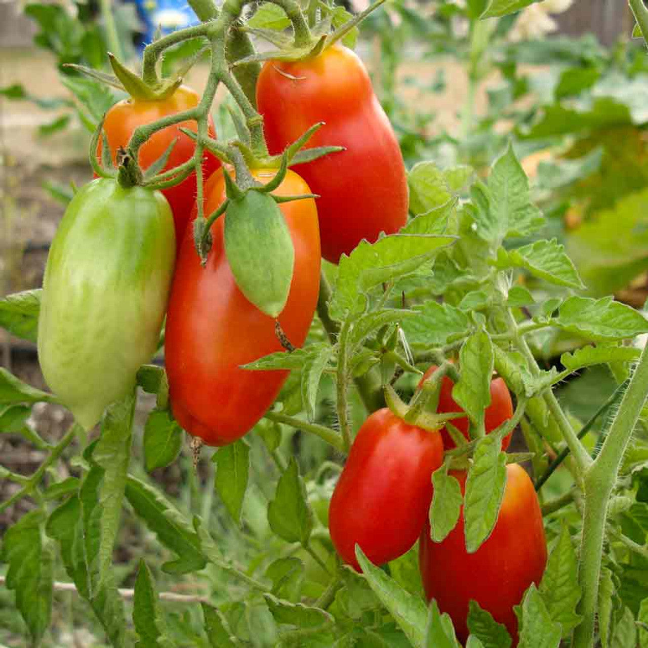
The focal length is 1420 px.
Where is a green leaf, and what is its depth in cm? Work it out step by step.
Location: (106, 491)
Endpoints: (90, 594), (127, 396)
Size in pixels = sqrt((127 - 90)^2 + (594 - 396)^2) = 201 px
Physical size ≈ 6.4 cm
Depth = focal length * physical size / size in pixels = 1420 * 6.4 / 201 = 45.2 cm
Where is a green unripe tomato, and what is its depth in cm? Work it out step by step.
Location: (104, 295)
Endpoints: (79, 421), (127, 190)
Size in pixels = sqrt((127 - 79)^2 + (421 - 190)^2) = 236 px
Physical size ≈ 6.9 cm
Depth = focal length * physical size / size in pixels = 1420 * 6.9 / 236 = 41.5 cm
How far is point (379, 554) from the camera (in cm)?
45.4
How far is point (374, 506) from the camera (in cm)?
44.7
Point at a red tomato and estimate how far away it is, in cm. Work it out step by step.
Location: (233, 324)
Endpoints: (198, 435), (289, 171)
Size in pixels = sqrt((289 - 198)^2 + (435 - 171)^2) = 279 px
Physical size ≈ 8.3 cm
Depth = focal length * physical size / size in pixels = 1420 * 8.3 / 279 = 42.2 cm
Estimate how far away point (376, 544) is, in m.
0.452
